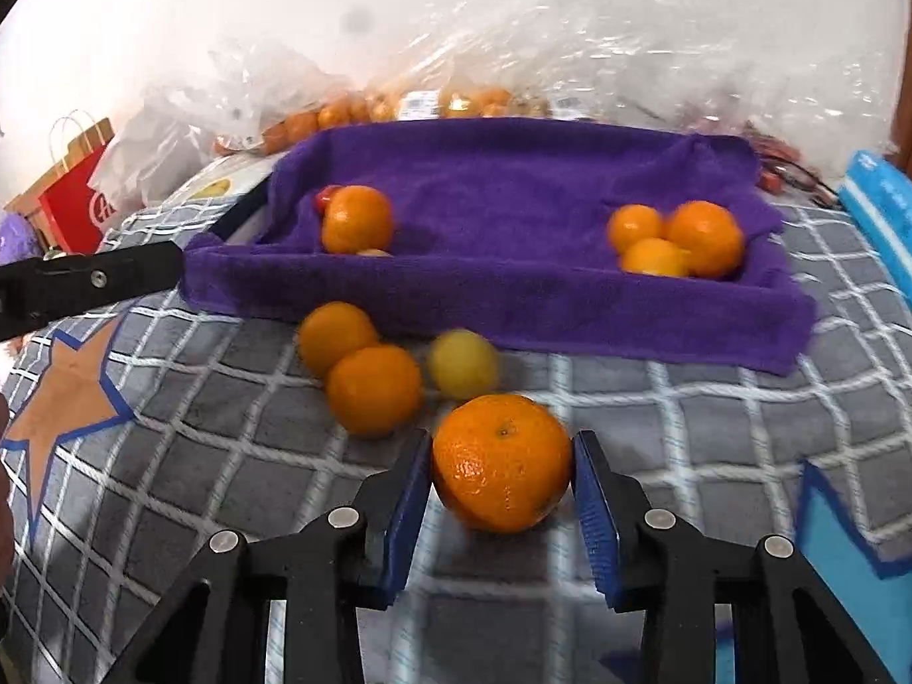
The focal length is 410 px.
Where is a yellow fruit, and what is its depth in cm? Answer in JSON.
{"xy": [462, 362], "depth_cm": 14.6}
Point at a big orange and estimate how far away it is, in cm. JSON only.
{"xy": [499, 452], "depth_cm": 9.6}
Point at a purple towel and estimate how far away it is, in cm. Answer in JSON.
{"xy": [503, 207], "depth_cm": 25.3}
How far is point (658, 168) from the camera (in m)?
0.263
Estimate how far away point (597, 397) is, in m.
0.157
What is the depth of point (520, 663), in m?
0.087
